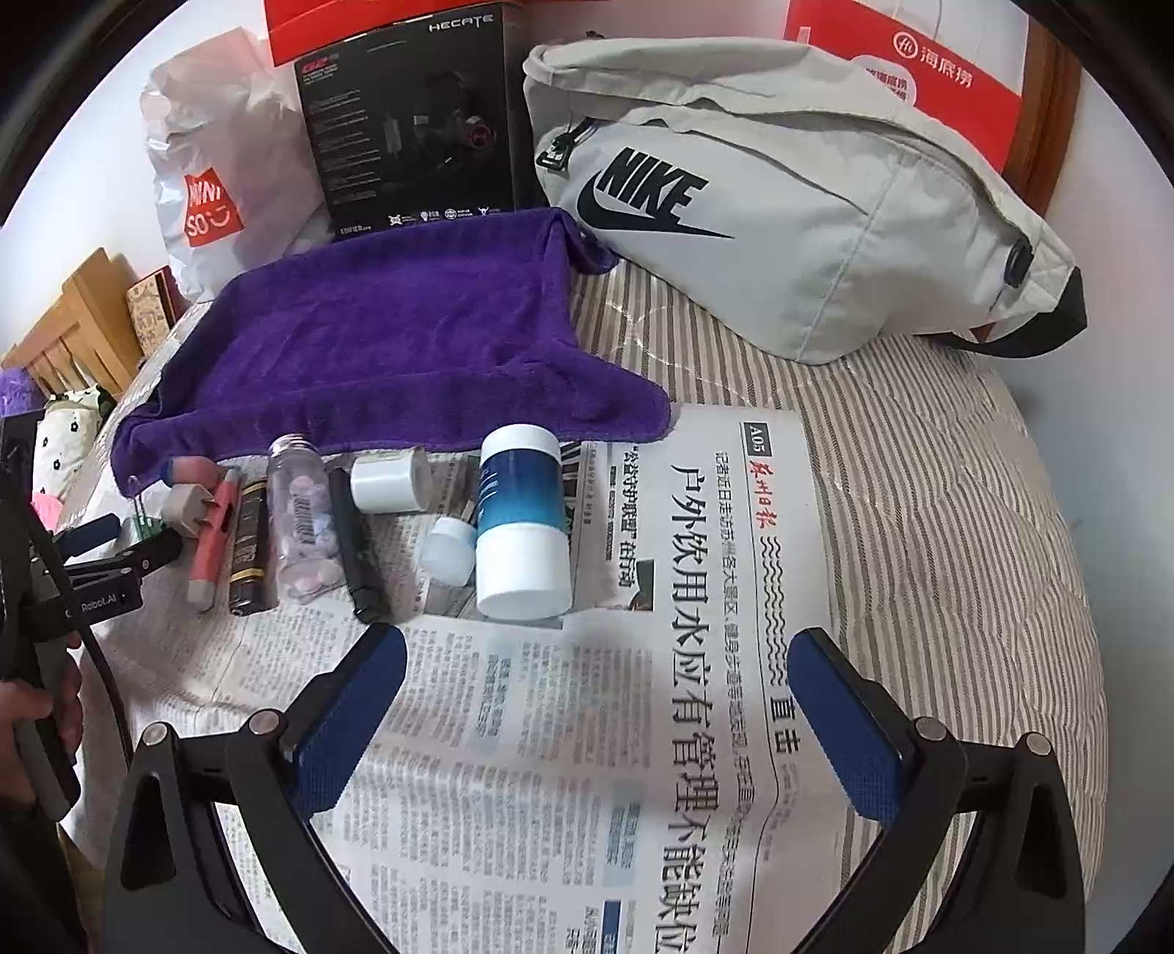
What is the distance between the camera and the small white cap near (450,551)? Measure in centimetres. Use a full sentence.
From the viewpoint of this photo, the small white cap near (450,551) is 17.4 cm away.

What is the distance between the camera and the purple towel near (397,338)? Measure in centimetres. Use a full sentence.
From the viewpoint of this photo, the purple towel near (397,338) is 26.9 cm away.

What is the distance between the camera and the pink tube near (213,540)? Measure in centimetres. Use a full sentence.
From the viewpoint of this photo, the pink tube near (213,540) is 18.2 cm away.

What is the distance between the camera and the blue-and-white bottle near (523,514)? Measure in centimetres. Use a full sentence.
From the viewpoint of this photo, the blue-and-white bottle near (523,514) is 16.6 cm away.

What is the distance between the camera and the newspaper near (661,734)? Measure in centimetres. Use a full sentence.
From the viewpoint of this photo, the newspaper near (661,734) is 14.7 cm away.

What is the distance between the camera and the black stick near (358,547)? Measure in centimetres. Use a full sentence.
From the viewpoint of this photo, the black stick near (358,547) is 17.3 cm away.

